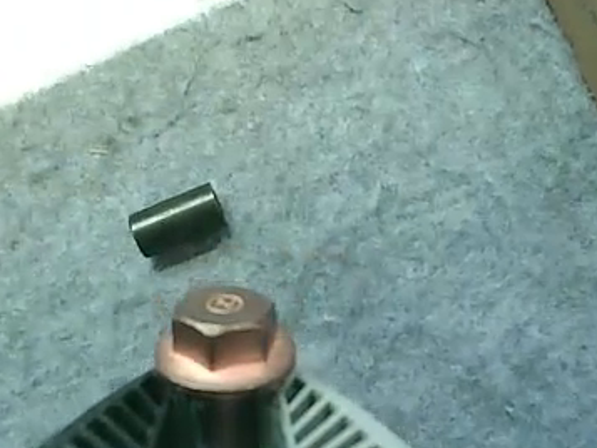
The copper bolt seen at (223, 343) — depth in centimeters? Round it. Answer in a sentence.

The distance between the lens and the copper bolt seen at (223, 343) is 11 cm.

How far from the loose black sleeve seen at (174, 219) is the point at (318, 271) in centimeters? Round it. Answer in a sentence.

The distance of the point at (318, 271) from the loose black sleeve seen at (174, 219) is about 6 cm.

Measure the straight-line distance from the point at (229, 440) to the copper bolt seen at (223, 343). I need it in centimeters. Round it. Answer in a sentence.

The real-world distance between the point at (229, 440) and the copper bolt seen at (223, 343) is approximately 2 cm.

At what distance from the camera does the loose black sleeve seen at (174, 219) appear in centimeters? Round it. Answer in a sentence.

The loose black sleeve seen at (174, 219) has a depth from the camera of 28 cm.

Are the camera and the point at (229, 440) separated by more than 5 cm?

Yes.

